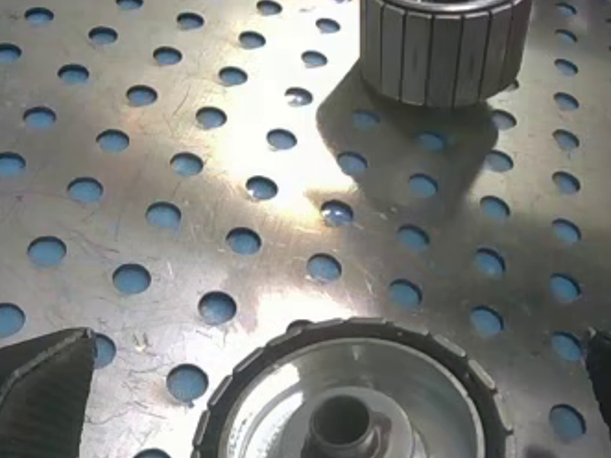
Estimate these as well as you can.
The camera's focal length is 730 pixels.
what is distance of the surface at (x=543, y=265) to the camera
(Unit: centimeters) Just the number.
13.9
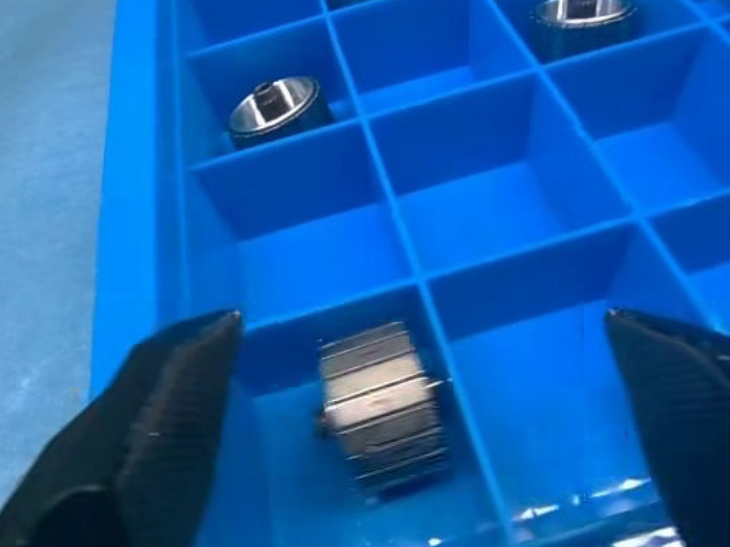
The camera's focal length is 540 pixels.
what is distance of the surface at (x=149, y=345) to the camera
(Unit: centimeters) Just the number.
7.8
